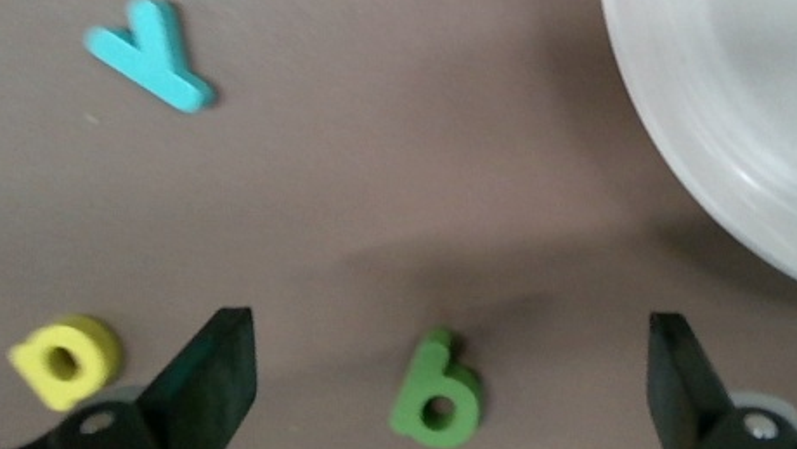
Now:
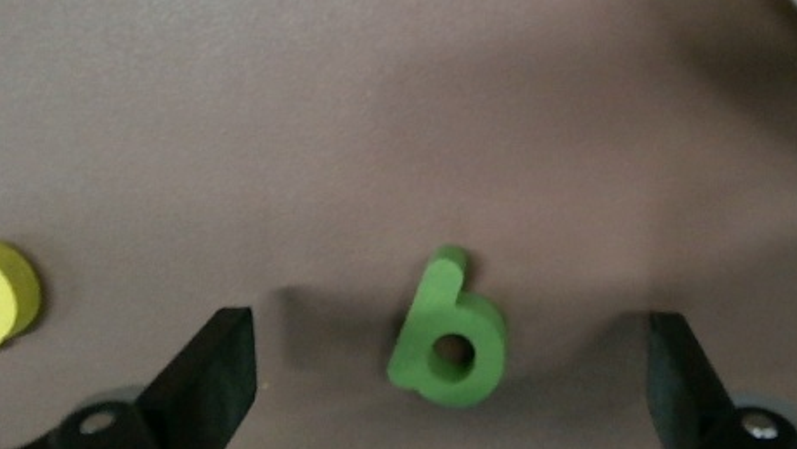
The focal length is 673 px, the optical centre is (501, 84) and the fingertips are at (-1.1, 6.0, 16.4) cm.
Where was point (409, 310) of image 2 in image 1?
[405, 376]
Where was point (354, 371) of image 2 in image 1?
[361, 421]
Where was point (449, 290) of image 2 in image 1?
[438, 363]
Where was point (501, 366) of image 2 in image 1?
[477, 420]
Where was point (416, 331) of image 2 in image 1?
[411, 393]
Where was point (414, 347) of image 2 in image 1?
[409, 404]
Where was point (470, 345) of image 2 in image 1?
[453, 404]
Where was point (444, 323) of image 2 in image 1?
[433, 387]
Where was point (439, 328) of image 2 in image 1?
[429, 391]
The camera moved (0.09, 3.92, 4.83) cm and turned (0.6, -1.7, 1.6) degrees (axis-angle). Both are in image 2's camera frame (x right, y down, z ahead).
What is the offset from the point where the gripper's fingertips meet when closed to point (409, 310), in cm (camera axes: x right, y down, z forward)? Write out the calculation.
Same point in image 1: (405, 376)
Lens distortion: small
With the camera's turn undone = (405, 376) rotated by (-0.6, 1.7, -1.6) degrees = (433, 386)
Disparity in y = 386 − 310 = 76 px
Pixels from centre = 386 − 84 = 302 px
Depth = (focal length × move down − pixels from centre × move ahead) ÷ disparity = (673 × 3.92 − 302 × 4.83) ÷ 76 = (2638.16 − 1458.66) ÷ 76 = 1179.5 ÷ 76 = 15.5 cm
Right of the camera = (x − centre x) × depth ÷ focal length = (409 − 501) × 15.5 ÷ 673 = -2.1 cm
Down from the camera = (y − centre y) × depth ÷ focal length = (310 − 84) × 15.5 ÷ 673 = 5.2 cm
From the fingertips = (right, down, depth) − fingertips = (-2.1, 5.2, 15.5) − (-1.1, 6.0, 16.4) = (-1.0, -0.8, -0.9) cm
Would the fingertips close on that exact spot? yes
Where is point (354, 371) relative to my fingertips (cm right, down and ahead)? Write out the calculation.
Same point in image 1: (361, 421)
Lens distortion: small
With the camera's turn undone = (361, 421) rotated by (-0.6, 1.7, -1.6) degrees = (391, 431)
Disparity in y = 431 − 371 = 60 px
Pixels from centre = 431 − 84 = 347 px
Depth = (focal length × move down − pixels from centre × move ahead) ÷ disparity = (673 × 3.92 − 347 × 4.83) ÷ 60 = (2638.16 − 1676.01) ÷ 60 = 962.15 ÷ 60 = 16.0 cm
Right of the camera = (x − centre x) × depth ÷ focal length = (354 − 501) × 16.0 ÷ 673 = -3.5 cm
Down from the camera = (y − centre y) × depth ÷ focal length = (371 − 84) × 16.0 ÷ 673 = 6.8 cm
From the fingertips = (right, down, depth) − fingertips = (-3.5, 6.8, 16.0) − (-1.1, 6.0, 16.4) = (-2.4, 0.8, -0.4) cm
Would the fingertips close on that exact spot? maybe
